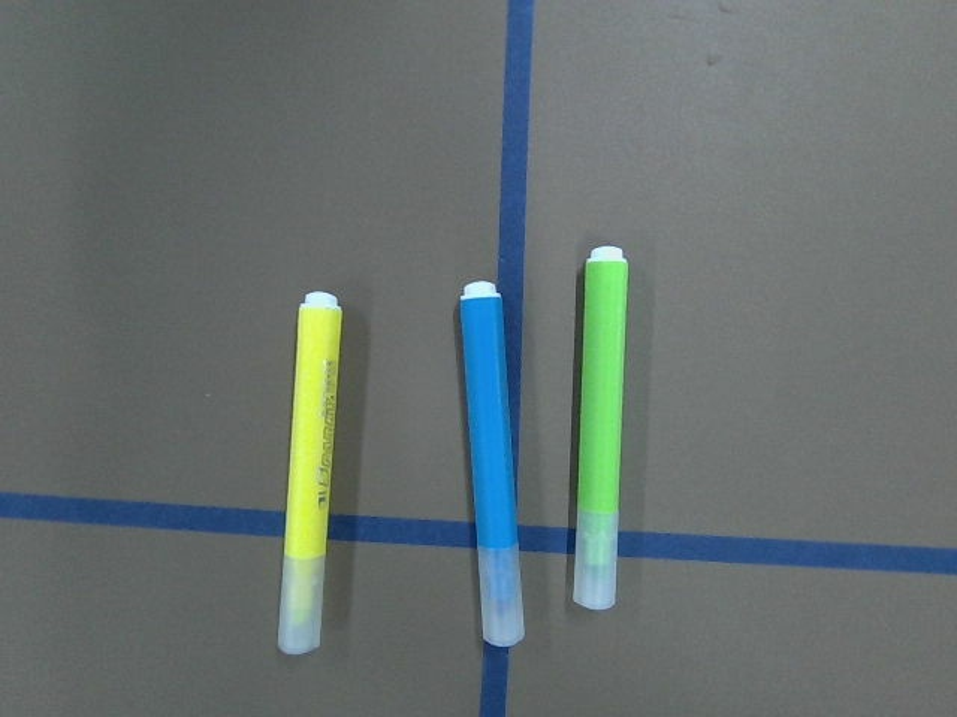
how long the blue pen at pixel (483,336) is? Approximately 13.5 centimeters
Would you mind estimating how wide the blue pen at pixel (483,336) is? Approximately 1.4 centimeters
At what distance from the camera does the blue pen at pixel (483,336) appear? Approximately 25.2 centimeters
